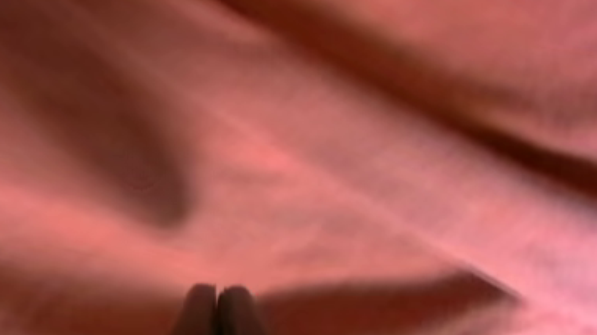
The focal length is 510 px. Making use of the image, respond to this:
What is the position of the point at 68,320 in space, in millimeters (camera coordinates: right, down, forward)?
(-58, 39, 124)

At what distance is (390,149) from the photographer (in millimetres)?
119

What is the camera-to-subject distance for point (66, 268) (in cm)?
11.7

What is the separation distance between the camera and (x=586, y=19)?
0.372 feet

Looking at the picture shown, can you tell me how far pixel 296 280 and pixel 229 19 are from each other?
7.4cm

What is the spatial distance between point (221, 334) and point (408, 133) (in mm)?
64

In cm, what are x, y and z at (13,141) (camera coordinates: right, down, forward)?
(-5.7, -0.5, 9.4)

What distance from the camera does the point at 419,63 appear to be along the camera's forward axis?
110 mm

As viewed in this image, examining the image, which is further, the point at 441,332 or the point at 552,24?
the point at 441,332

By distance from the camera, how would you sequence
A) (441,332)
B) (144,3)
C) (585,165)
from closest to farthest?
(144,3), (585,165), (441,332)

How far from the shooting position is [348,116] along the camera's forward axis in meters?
0.11

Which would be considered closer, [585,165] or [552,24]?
[552,24]

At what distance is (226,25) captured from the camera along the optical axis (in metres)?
0.09

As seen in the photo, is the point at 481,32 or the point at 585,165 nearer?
the point at 481,32

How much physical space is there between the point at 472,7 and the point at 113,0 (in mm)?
70

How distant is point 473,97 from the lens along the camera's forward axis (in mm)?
118

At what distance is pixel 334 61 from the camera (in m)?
0.10

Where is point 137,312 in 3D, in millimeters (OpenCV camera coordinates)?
(-42, 37, 129)

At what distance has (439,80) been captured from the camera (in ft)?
0.37

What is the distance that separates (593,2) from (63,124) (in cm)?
11.0

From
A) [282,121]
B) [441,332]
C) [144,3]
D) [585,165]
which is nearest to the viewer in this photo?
[144,3]

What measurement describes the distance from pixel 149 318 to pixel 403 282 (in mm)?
71
